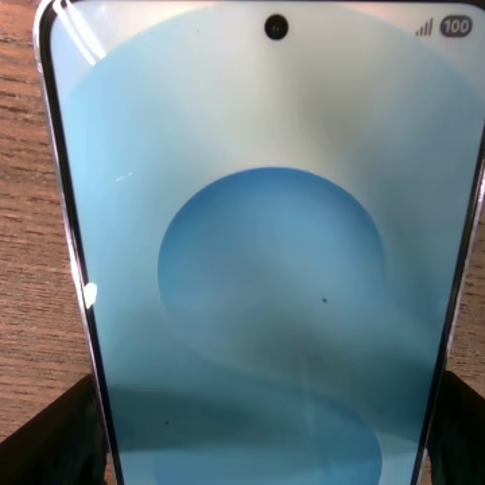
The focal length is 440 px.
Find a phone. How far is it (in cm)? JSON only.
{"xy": [274, 127], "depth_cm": 6.7}
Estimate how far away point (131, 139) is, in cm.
6.8
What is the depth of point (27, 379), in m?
0.10
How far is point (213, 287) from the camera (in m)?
0.08
